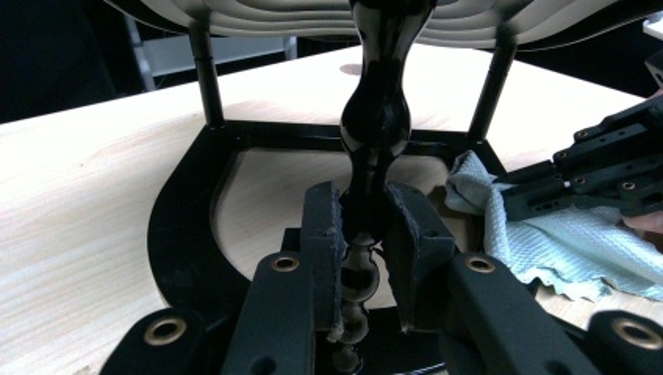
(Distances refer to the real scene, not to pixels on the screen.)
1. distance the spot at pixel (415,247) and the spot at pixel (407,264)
Taking depth into account, the spot at pixel (415,247) and the spot at pixel (407,264) are 0.006 metres apart.
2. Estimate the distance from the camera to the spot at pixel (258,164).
From the viewpoint of this photo, the spot at pixel (258,164) is 0.300 metres away.
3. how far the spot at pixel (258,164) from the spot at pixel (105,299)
distance from the spot at pixel (258,164) to the spot at pixel (105,299) is roughly 0.151 metres
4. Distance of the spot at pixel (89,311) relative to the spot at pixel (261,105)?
The straight-line distance between the spot at pixel (261,105) and the spot at pixel (89,311) is 0.269 metres.
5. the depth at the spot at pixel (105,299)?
From the viewpoint of this photo, the spot at pixel (105,299) is 0.191 metres away.
